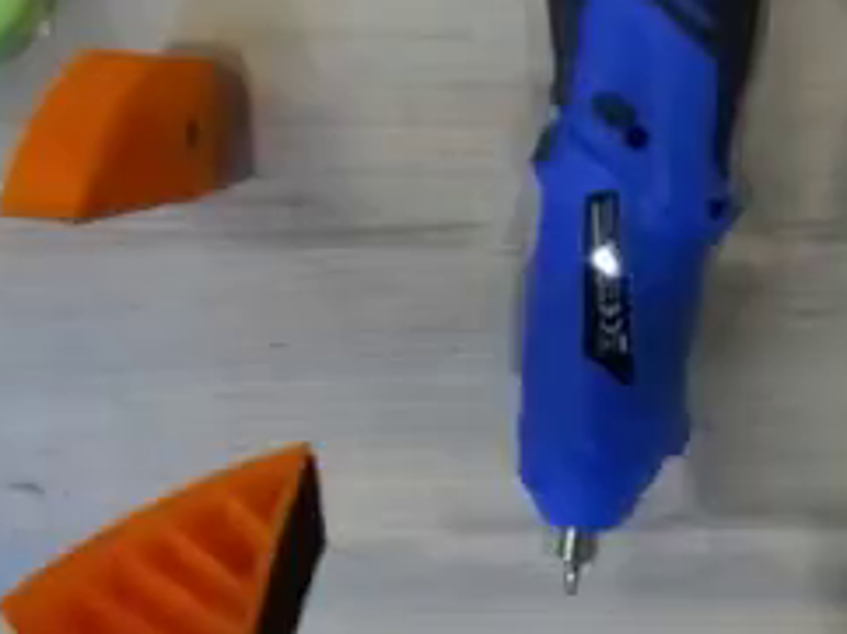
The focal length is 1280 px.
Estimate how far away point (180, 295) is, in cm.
38.9
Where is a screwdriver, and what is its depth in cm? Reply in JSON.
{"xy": [624, 211], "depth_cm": 33.3}
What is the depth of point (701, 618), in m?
0.407
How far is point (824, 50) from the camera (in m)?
0.358
